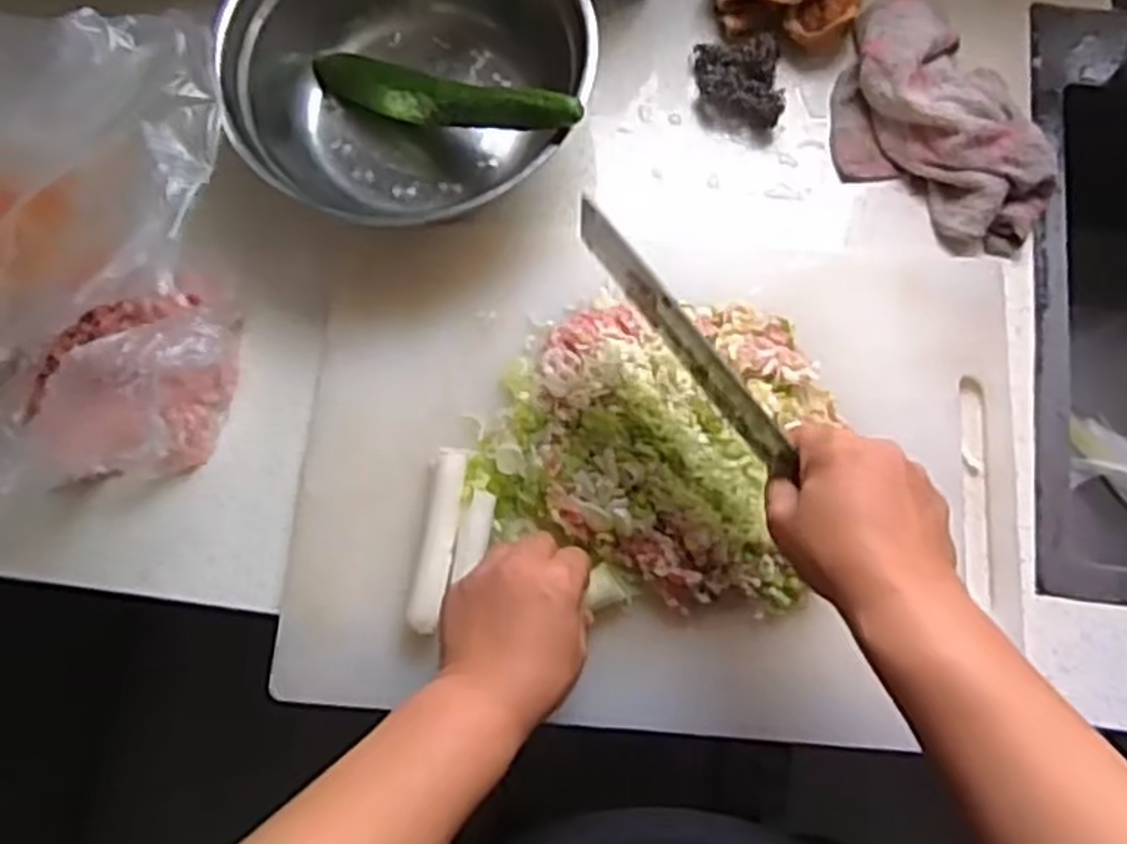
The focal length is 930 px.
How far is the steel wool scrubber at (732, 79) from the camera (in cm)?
67.7
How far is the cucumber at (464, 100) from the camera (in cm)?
63.3
